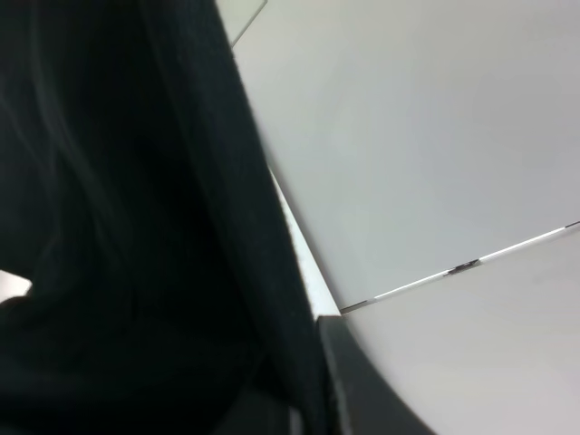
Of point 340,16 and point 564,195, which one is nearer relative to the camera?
point 564,195

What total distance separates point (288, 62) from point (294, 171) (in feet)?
0.475

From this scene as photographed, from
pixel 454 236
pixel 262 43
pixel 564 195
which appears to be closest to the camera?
pixel 564 195

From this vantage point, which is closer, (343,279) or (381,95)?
(381,95)

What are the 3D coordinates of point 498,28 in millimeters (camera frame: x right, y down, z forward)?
(193, -177, 519)

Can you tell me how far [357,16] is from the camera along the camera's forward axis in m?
0.626

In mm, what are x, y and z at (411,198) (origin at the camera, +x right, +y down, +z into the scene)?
(138, -23, 637)

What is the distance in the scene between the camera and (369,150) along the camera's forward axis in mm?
664

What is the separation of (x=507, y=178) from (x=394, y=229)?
0.157 meters

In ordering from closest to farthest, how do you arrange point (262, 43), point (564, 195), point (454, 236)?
point (564, 195)
point (454, 236)
point (262, 43)

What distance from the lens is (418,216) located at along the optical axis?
0.638m

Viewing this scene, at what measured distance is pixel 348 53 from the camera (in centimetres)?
64.8

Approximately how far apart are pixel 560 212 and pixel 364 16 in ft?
0.965

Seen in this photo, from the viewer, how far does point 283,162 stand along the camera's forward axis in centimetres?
77.6

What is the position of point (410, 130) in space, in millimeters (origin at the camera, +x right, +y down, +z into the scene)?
(132, -98, 613)

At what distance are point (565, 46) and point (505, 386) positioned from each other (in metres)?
0.355

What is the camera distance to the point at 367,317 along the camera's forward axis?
2.437 feet

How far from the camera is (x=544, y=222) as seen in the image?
54.0cm

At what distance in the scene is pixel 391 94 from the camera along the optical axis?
622mm

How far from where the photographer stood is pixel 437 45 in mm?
568

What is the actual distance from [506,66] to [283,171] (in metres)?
0.343

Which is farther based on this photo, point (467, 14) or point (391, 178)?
point (391, 178)

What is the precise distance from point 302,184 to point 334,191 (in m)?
0.059
